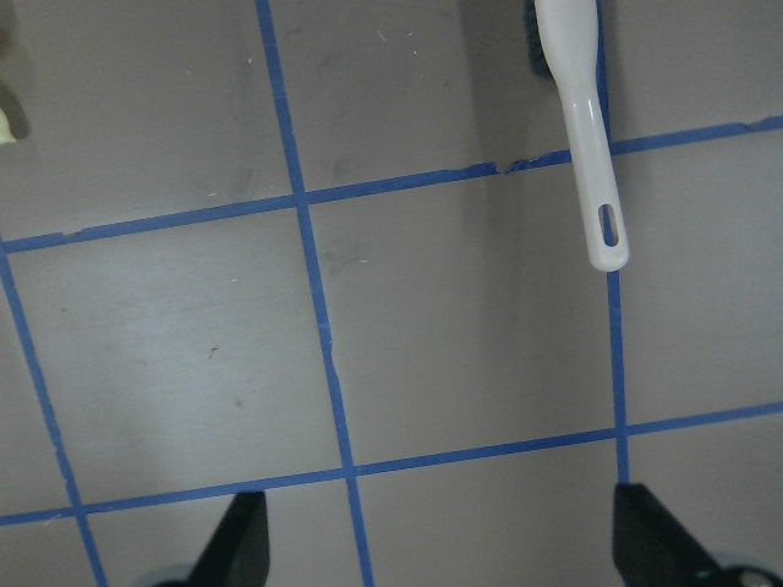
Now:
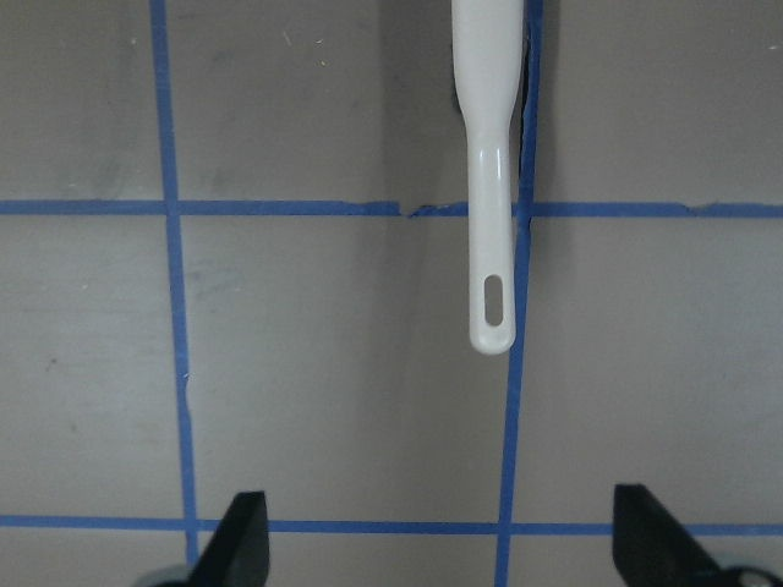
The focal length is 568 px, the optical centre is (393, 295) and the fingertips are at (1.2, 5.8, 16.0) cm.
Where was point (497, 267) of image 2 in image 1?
[606, 197]
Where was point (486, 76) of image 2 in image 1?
[570, 37]
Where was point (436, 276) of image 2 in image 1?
[536, 220]
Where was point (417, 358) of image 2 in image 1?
[527, 294]
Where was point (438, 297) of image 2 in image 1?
[540, 238]
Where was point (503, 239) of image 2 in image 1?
[607, 173]
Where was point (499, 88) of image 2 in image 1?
[584, 43]
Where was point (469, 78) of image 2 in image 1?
[555, 39]
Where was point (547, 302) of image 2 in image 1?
[634, 227]
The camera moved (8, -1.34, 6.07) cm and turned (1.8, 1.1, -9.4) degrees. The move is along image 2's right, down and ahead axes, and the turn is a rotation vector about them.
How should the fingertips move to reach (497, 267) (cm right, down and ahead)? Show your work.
In image 1: (606, 197)
Lens distortion: small
Without the rotation = (606, 197) rotated by (-1.8, -1.1, 9.4) degrees = (604, 251)
Shift in x = 604 − 497 = 107 px
Pixels from centre = 604 − 393 = 211 px
Depth = (focal length × move right − pixels from centre × move ahead) ÷ shift = (568 × 8 − 211 × 6.07) ÷ 107 = (4544 − 1280.77) ÷ 107 = 3263.23 ÷ 107 = 30.5 cm
Right of the camera = (x − centre x) × depth ÷ focal length = (497 − 393) × 30.5 ÷ 568 = 5.6 cm
Down from the camera = (y − centre y) × depth ÷ focal length = (267 − 295) × 30.5 ÷ 568 = -1.5 cm
From the fingertips = (right, down, depth) − fingertips = (5.6, -1.5, 30.5) − (1.2, 5.8, 16.0) = (4.4, -7.3, 14.5) cm
If I closed now, would that point be between the fingertips? no
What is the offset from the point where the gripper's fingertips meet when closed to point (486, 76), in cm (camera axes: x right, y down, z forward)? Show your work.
In image 1: (570, 37)
Lens distortion: small
Without the rotation = (570, 37) rotated by (-1.8, -1.1, 9.4) degrees = (593, 90)
Shift in x = 593 − 486 = 107 px
Pixels from centre = 593 − 393 = 200 px
Depth = (focal length × move right − pixels from centre × move ahead) ÷ shift = (568 × 8 − 200 × 6.07) ÷ 107 = (4544 − 1214) ÷ 107 = 3330 ÷ 107 = 31.1 cm
Right of the camera = (x − centre x) × depth ÷ focal length = (486 − 393) × 31.1 ÷ 568 = 5.1 cm
Down from the camera = (y − centre y) × depth ÷ focal length = (76 − 295) × 31.1 ÷ 568 = -12.0 cm
From the fingertips = (right, down, depth) − fingertips = (5.1, -12.0, 31.1) − (1.2, 5.8, 16.0) = (3.9, -17.8, 15.1) cm
If I closed now, would that point be between the fingertips? no
